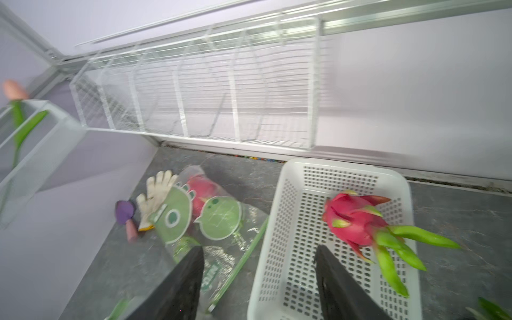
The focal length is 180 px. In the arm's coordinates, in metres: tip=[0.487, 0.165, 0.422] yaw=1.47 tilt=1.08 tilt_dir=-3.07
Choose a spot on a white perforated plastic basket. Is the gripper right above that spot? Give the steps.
White perforated plastic basket: at (285, 298)
Where the gripper would land: (309, 279)
Offset right in the image: about -0.059 m
Offset up in the image: about -0.034 m
Image right, in the arm's axes = (cos(yaw), sin(yaw)) = (cos(1.47), sin(1.47)) = (0.101, 0.995)
Image up, in the arm's axes = (-sin(yaw), cos(yaw)) = (-0.995, 0.101)
Move = offset right * image right + offset up * image up = -0.059 * (0.101, 0.995) + (-0.034) * (-0.995, 0.101) = (0.028, -0.062) m
Goal = tip + move = (0.487, 0.165) + (0.028, -0.062) = (0.515, 0.103) m
Length of the move = sqrt(0.028^2 + (-0.062)^2) = 0.068 m
Lined up (within 0.02 m)? 0.068 >= 0.02, so no
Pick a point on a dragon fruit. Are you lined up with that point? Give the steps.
Dragon fruit: at (354, 220)
Where the gripper would land: (309, 279)
Offset right in the image: about 0.111 m
Offset up in the image: about 0.095 m
Image right, in the arm's axes = (cos(yaw), sin(yaw)) = (cos(1.47), sin(1.47)) = (0.101, 0.995)
Image up, in the arm's axes = (-sin(yaw), cos(yaw)) = (-0.995, 0.101)
Move = offset right * image right + offset up * image up = 0.111 * (0.101, 0.995) + 0.095 * (-0.995, 0.101) = (-0.083, 0.120) m
Goal = tip + move = (0.487, 0.165) + (-0.083, 0.120) = (0.404, 0.285) m
Length of the move = sqrt((-0.083)^2 + 0.120^2) = 0.146 m
Lined up (within 0.02 m)? 0.146 >= 0.02, so no
